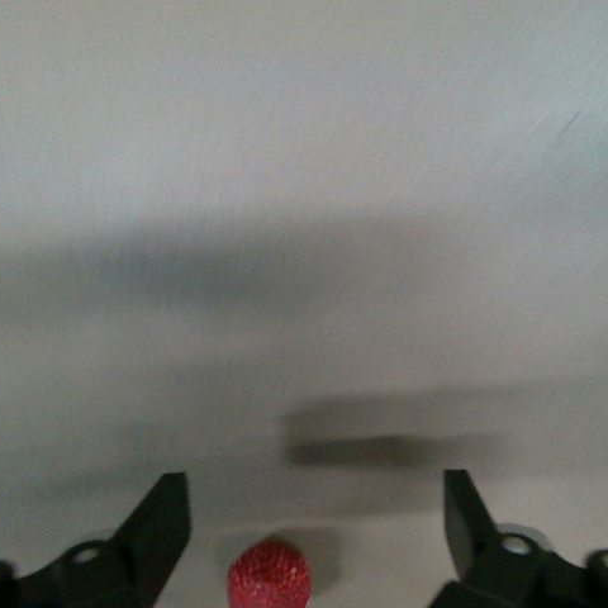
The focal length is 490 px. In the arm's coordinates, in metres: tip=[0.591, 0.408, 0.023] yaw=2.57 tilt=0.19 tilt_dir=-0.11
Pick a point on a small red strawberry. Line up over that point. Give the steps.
Small red strawberry: at (267, 576)
Spot straight below the gripper: (329, 452)
Error right in the image ≈ -0.023 m
Error up in the image ≈ -0.051 m
Image right, in the arm's axes = (cos(yaw), sin(yaw)) = (cos(2.57), sin(2.57)) = (-0.841, 0.541)
Image up, in the arm's axes = (-sin(yaw), cos(yaw)) = (-0.541, -0.841)
Move = error right * image right + error up * image up = -0.023 * (-0.841, 0.541) + (-0.051) * (-0.541, -0.841) = (0.047, 0.030) m
New position = tip + move = (0.591, 0.408) + (0.047, 0.030) = (0.638, 0.438) m
Length of the move = sqrt(0.047^2 + 0.030^2) = 0.056 m
Lined up to begin with (within 0.02 m)? 0.056 >= 0.02, so no
